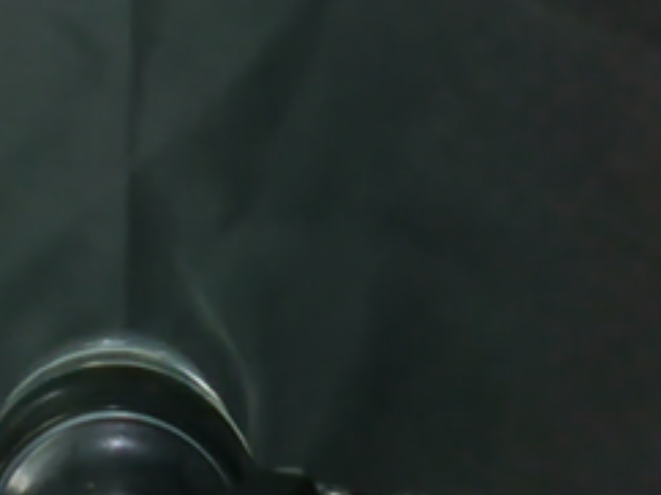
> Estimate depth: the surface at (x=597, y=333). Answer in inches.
15.3
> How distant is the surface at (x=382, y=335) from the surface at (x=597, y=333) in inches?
2.6
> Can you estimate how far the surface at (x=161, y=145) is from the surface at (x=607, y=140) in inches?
5.3
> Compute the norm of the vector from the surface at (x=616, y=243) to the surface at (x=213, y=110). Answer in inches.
5.0
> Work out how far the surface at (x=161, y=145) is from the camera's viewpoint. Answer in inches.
14.2
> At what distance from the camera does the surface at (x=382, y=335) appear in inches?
14.8
